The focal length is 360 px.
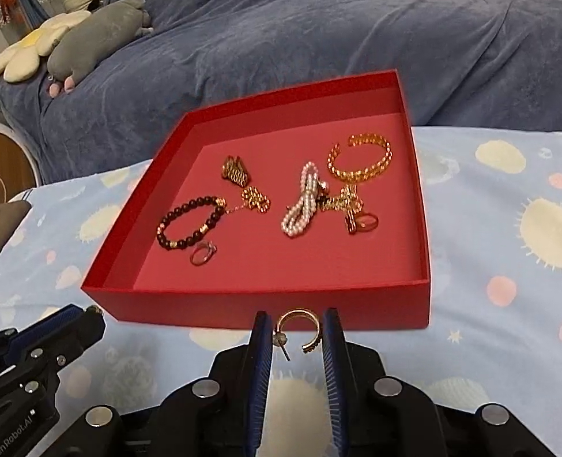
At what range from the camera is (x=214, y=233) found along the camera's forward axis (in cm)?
30.5

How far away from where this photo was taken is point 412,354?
0.607 ft

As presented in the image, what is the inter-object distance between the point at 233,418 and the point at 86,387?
0.759ft

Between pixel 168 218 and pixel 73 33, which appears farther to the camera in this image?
pixel 73 33

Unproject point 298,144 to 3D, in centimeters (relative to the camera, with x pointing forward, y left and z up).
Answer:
(35.4, -1.7, 8.5)

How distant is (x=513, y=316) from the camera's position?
0.175m

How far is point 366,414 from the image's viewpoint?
0.071 metres

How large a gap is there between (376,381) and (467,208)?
0.673 ft

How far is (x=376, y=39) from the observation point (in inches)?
24.42

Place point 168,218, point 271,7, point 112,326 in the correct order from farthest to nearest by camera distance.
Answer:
point 271,7 → point 168,218 → point 112,326

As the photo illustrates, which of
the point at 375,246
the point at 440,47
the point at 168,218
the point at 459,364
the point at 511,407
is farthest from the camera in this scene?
the point at 440,47

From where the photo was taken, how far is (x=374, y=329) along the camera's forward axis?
19.7cm

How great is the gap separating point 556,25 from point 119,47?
1.285 metres

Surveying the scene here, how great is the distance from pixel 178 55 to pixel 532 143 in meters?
0.821

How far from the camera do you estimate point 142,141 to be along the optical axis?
92.6cm

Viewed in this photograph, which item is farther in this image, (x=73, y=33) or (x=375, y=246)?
(x=73, y=33)

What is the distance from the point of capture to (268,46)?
2.291 feet

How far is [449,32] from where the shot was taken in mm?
564

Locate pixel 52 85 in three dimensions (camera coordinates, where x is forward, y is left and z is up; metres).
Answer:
(1.002, 0.823, 0.508)

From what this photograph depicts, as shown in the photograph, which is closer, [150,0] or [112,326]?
[112,326]

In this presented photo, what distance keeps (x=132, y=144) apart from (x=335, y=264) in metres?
0.880

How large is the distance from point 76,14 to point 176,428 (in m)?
1.584

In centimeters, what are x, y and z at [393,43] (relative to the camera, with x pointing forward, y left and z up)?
(61.3, -22.0, 36.8)
